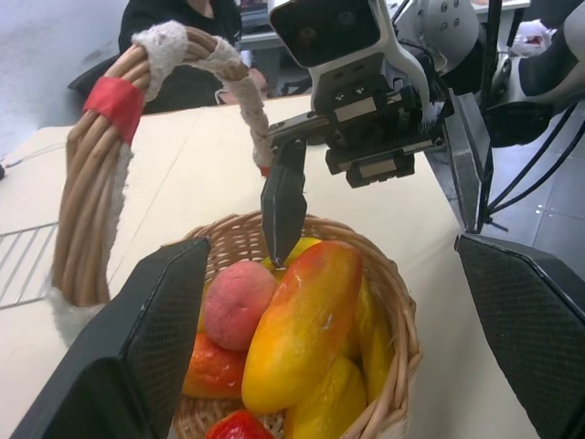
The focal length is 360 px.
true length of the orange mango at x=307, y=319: 4.1 inches.
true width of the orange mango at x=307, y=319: 1.8 inches.
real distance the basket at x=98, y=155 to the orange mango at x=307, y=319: 4.9 inches.
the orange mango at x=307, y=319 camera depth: 7.4 inches.
